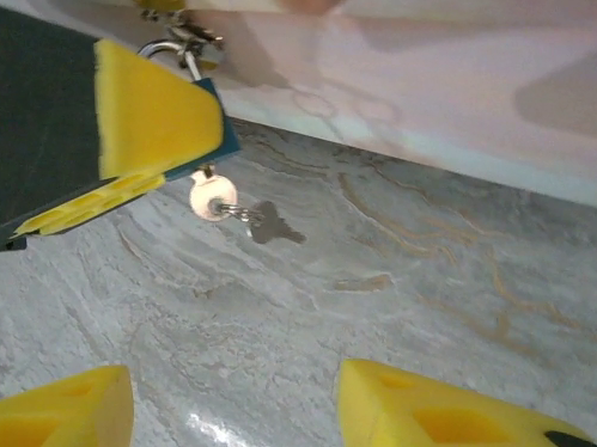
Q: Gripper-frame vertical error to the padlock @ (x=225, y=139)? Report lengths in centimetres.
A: In the gripper's frame, the vertical correction needed to align with the padlock @ (x=225, y=139) is 3.1 centimeters up.
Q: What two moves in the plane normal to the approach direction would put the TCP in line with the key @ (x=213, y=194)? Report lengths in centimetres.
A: Move 0.6 centimeters to the left and 1.6 centimeters up.
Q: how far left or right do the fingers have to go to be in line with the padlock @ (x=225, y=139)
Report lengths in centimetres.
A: Roughly 0.3 centimeters to the left.
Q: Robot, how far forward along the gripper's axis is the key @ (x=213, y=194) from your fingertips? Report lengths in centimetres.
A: Something like 5.8 centimeters.
